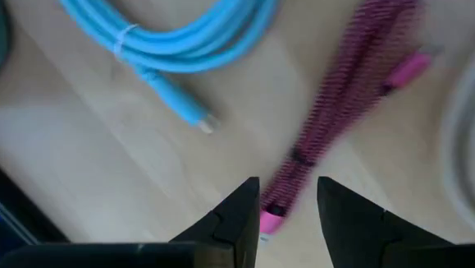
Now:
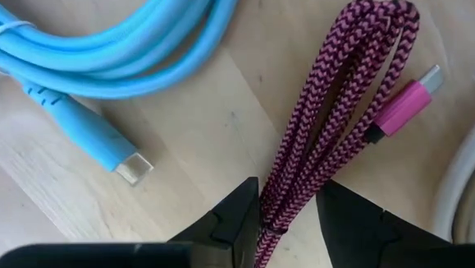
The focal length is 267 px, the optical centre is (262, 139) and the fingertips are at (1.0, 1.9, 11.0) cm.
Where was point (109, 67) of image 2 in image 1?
[191, 50]
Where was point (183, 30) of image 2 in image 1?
[240, 22]
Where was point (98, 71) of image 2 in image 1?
[181, 53]
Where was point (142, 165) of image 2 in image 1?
[213, 123]
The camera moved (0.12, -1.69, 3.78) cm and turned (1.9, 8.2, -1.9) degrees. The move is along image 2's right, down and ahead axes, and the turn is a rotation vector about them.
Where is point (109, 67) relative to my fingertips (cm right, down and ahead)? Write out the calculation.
In image 1: (191, 50)
Lens distortion: small
Corrected for the turn = (191, 50) rotated by (-1.9, -8.2, 1.9) degrees = (152, 53)
Parallax in x = 152 - 109 = 43 px
Pixels from centre = 152 - 262 = -110 px
Depth = (focal length * move right - pixels from centre * move ahead) / parallax = (267 * 0.12 - (-110) * 3.78) / 43 = (32.04 - (-415.8)) / 43 = 447.84 / 43 = 10.4 cm
Right of the camera = (x - centre x) * depth / focal length = (109 - 262) * 10.4 / 267 = -6.0 cm
Down from the camera = (y - centre y) * depth / focal length = (67 - 139) * 10.4 / 267 = -2.8 cm
From the fingertips = (right, down, depth) - fingertips = (-6.0, -2.8, 10.4) - (1.0, 1.9, 11.0) = (-7.0, -4.7, -0.6) cm
Between the fingers? no
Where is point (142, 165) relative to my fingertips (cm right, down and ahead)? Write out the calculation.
In image 1: (213, 123)
Lens distortion: small
Corrected for the turn = (213, 123) rotated by (-1.9, -8.2, 1.9) degrees = (173, 129)
Parallax in y = 129 - 165 = -36 px
Pixels from centre = 129 - 139 = -10 px
Depth = (focal length * move down - pixels from centre * move ahead) / parallax = (267 * (-1.69) - (-10) * 3.78) / (-36) = (-451.23 - (-37.8)) / (-36) = -413.43 / (-36) = 11.5 cm
Right of the camera = (x - centre x) * depth / focal length = (142 - 262) * 11.5 / 267 = -5.2 cm
Down from the camera = (y - centre y) * depth / focal length = (165 - 139) * 11.5 / 267 = 1.1 cm
From the fingertips = (right, down, depth) - fingertips = (-5.2, 1.1, 11.5) - (1.0, 1.9, 11.0) = (-6.2, -0.8, 0.5) cm
Between the fingers? no
